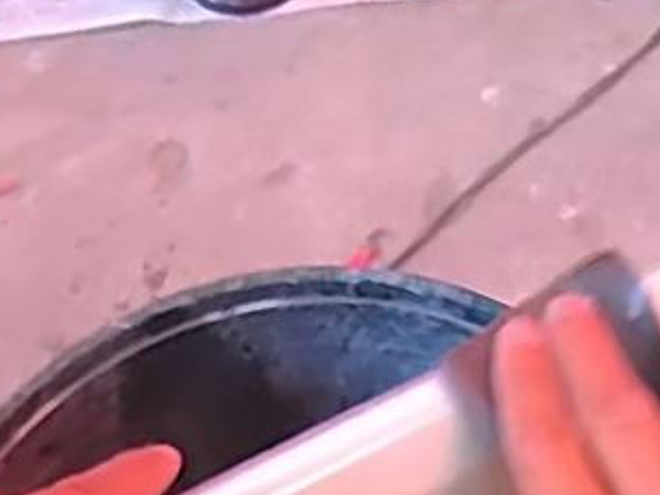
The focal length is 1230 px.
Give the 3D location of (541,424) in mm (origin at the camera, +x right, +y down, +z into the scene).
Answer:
(55, 46, 319)

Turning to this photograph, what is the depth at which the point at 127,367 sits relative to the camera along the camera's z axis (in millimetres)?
519

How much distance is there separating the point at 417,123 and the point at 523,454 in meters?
0.666

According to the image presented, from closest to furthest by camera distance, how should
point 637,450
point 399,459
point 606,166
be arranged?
point 637,450, point 399,459, point 606,166

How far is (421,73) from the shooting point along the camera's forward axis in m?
0.992

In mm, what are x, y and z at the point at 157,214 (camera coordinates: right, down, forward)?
(-131, -25, 949)

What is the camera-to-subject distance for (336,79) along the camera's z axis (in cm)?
100.3

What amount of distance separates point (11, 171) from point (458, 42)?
375 mm

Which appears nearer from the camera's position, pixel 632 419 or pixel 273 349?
pixel 632 419

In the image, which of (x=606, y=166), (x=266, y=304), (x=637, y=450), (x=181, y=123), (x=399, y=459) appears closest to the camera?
(x=637, y=450)

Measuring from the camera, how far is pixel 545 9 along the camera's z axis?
1.029 metres

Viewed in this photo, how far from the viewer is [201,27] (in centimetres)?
106.1

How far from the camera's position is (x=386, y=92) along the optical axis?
984 millimetres

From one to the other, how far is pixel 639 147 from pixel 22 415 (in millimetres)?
559

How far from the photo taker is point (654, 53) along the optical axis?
0.985 m

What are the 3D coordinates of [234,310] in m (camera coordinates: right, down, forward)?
(-0.040, 0.027, 0.524)

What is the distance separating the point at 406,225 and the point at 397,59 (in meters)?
0.161

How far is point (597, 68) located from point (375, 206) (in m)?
0.224

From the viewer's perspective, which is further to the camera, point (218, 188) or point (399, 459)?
point (218, 188)

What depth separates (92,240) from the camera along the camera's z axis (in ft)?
3.079

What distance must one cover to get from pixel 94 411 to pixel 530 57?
58.9 cm

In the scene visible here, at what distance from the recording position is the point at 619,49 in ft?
3.268

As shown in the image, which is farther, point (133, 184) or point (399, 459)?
point (133, 184)
